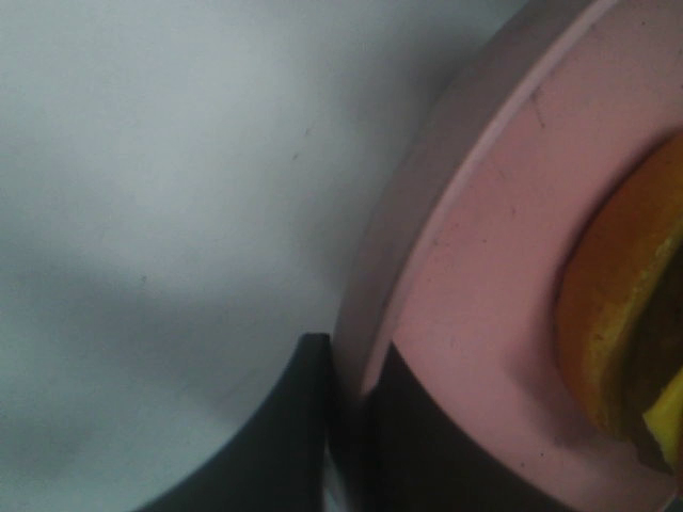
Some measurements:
the depth at the point at (155, 262)? Roughly 189 mm
Which one is more in the foreground, the point at (574, 480) or the point at (349, 40)? The point at (574, 480)
Measure the point at (226, 310) to the point at (349, 40), straight line. Roughly 113 mm
How far is the point at (213, 204) away from the point at (574, 480)? Roughly 142 mm
distance from camera to the point at (226, 310)? Roughly 210 mm
The point at (213, 204) — depth? Roughly 192 mm
Length of the straight line joining the point at (81, 400) and the point at (303, 70)? Roughly 143 mm
Looking at this photo, what's the depth of the point at (81, 400)? Roughly 194 mm
